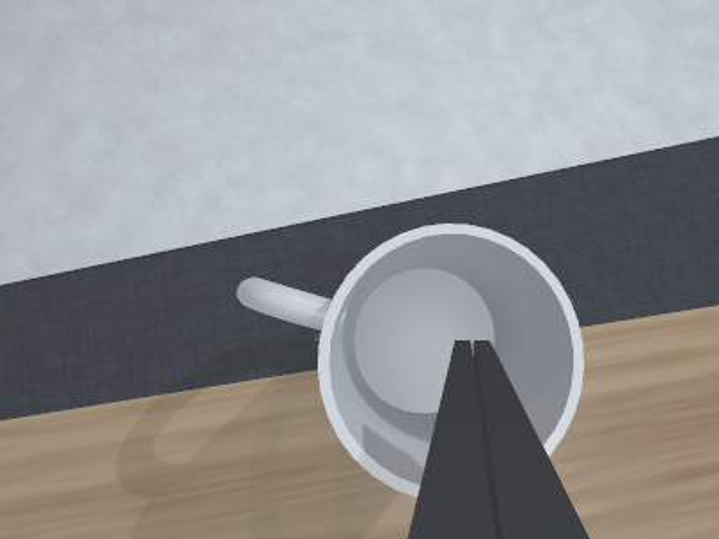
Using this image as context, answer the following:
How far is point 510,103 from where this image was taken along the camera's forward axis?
1019mm

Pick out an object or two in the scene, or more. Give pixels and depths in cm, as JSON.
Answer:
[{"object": "mug", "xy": [425, 334], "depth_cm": 22.4}]

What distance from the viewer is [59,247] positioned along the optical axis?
1047 millimetres

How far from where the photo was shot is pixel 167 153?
105.4 cm

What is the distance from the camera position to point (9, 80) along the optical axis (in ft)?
3.578

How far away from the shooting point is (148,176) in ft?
3.449

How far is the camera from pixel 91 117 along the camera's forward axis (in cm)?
107.2

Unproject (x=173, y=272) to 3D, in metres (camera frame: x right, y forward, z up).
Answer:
(-0.085, 0.239, 0.000)

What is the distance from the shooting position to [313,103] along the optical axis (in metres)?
1.047

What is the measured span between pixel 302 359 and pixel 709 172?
24.0 centimetres

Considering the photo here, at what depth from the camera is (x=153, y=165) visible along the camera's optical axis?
41.46 inches

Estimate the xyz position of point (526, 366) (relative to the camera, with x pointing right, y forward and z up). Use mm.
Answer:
(63, 167, -36)
